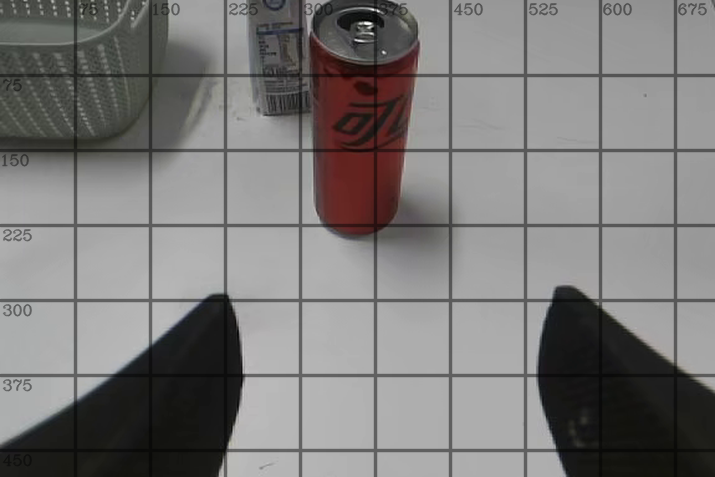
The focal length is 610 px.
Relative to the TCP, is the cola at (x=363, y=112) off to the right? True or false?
false
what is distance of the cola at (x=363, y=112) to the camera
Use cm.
about 29.9 centimeters
